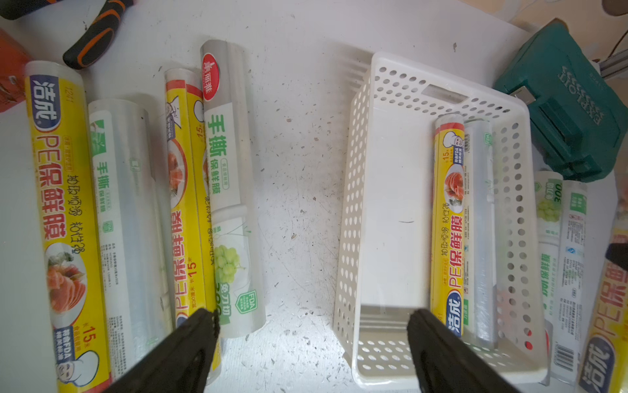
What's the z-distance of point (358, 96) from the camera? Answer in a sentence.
The depth is 30.8 centimeters.
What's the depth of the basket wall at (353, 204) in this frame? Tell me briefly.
About 26.7 centimeters from the camera.
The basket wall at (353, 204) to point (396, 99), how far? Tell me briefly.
approx 16.7 centimeters
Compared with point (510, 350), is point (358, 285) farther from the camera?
No.
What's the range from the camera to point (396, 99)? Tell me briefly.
Roughly 31.9 centimeters from the viewpoint.
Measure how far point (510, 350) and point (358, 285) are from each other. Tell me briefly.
24.7 centimeters
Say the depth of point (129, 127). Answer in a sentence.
It's roughly 21.9 centimeters from the lens.
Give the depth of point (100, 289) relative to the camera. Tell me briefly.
Roughly 20.6 centimeters from the viewpoint.
